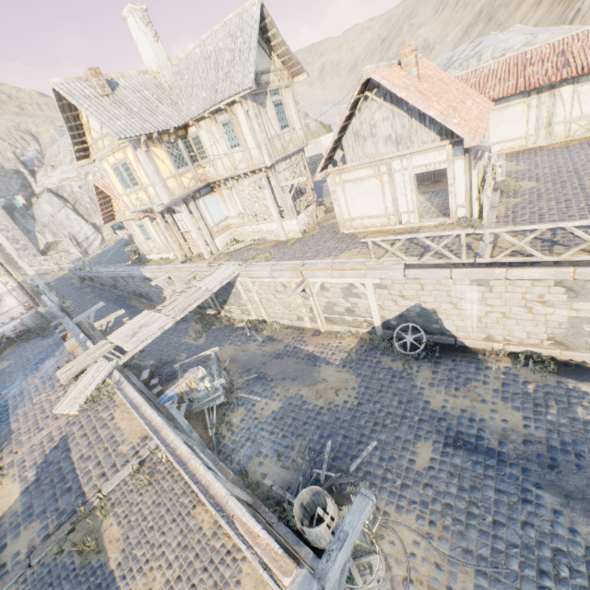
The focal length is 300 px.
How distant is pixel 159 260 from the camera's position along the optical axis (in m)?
22.1

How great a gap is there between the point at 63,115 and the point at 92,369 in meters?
11.8

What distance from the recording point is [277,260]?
14.6 metres

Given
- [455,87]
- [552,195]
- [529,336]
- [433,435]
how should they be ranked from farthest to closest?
[455,87]
[552,195]
[529,336]
[433,435]

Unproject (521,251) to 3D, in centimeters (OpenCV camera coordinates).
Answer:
(686, -133, 894)

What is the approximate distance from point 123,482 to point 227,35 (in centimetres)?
1716

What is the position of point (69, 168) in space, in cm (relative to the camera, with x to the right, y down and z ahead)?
(-3517, -1978, 4603)

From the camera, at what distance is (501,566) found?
5973 mm

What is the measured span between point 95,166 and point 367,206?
51395 mm

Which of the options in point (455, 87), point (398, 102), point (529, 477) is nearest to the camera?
point (529, 477)

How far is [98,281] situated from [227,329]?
17.1 m

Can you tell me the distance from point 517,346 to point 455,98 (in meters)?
9.95

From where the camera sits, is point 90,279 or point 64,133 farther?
point 64,133

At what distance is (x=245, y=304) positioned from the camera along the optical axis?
1658cm

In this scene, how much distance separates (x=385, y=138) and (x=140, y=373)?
53.7 ft

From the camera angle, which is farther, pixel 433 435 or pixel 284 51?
pixel 284 51

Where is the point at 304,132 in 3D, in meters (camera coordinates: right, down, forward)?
(0.54, -9.02, 16.36)

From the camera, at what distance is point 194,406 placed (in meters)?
11.4

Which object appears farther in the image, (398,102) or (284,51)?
(284,51)

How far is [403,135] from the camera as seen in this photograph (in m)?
10.9

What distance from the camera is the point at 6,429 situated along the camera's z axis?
984cm

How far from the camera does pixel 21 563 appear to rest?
576 cm

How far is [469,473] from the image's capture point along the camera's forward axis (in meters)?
7.46
